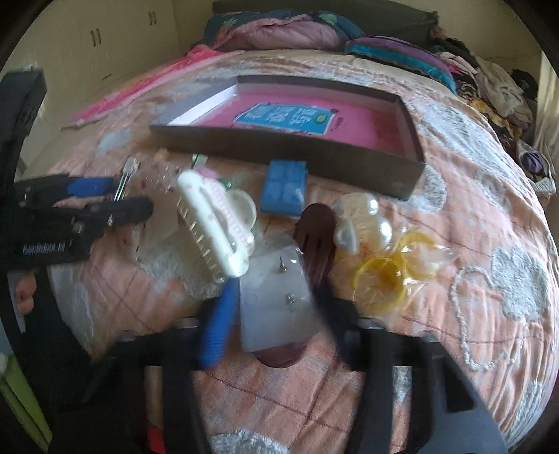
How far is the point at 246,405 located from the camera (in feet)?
0.298

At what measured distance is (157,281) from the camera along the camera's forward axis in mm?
135

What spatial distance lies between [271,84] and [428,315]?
15.78 inches

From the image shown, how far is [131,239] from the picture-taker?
0.136 m

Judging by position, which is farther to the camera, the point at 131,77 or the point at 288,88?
the point at 131,77

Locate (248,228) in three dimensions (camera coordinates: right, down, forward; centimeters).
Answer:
(-1.9, 0.0, 13.9)

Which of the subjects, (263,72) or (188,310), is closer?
(188,310)

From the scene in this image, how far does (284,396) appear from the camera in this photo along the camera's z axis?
0.093m

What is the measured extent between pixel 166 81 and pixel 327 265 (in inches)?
33.14

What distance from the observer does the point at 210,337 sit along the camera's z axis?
0.235 ft

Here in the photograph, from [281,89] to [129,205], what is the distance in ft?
1.071

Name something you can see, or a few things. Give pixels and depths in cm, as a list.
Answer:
- brown clip (316,227): 13.8 cm
- blue box (285,186): 15.1 cm
- pearl clip (360,223): 12.4 cm

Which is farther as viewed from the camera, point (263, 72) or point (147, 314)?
point (263, 72)

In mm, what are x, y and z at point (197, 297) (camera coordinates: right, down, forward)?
(-53, 45, 129)

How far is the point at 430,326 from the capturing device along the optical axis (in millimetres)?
103

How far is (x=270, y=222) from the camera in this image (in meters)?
0.162

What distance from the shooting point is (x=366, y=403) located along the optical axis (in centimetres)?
4.1
